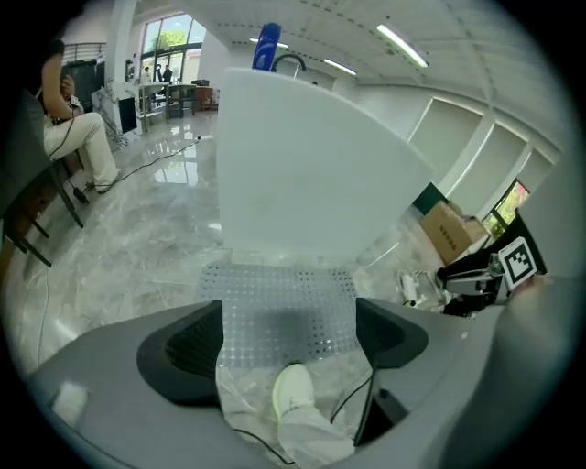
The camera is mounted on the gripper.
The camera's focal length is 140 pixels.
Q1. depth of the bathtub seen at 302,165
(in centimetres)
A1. Depth: 32 cm.

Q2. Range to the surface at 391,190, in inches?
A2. It's roughly 16 in from the lens.

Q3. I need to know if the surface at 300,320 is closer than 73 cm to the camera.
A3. Yes

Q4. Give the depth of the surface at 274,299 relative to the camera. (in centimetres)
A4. Estimated at 47 cm.

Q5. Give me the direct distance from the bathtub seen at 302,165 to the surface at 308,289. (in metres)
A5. 0.45 m or so.

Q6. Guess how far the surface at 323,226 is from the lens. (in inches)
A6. The depth is 20 in.

